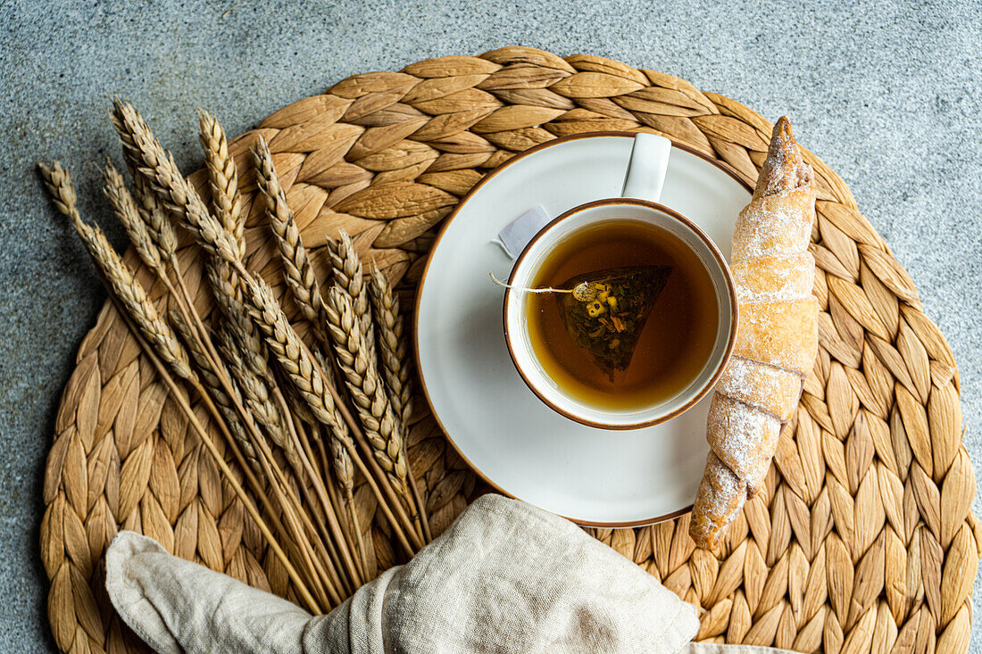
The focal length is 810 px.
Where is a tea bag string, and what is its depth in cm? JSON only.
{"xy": [575, 290], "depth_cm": 30.7}
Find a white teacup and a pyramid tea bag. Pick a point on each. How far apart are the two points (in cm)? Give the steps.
White teacup: pixel (529, 276), depth ≈ 30.6 cm
Pyramid tea bag: pixel (611, 311), depth ≈ 30.8 cm
Gap across the image ≈ 3.4 cm
Depth gap = 30.8 − 30.6 = 0.2 cm
Total distance = √(gap across the image² + depth gap²) = √(3.4² + 0.2²) = 3.4 cm
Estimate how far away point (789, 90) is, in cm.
38.5
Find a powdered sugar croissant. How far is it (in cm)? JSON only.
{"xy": [763, 335], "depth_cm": 30.9}
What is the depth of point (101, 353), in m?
0.349
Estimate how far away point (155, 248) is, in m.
0.342
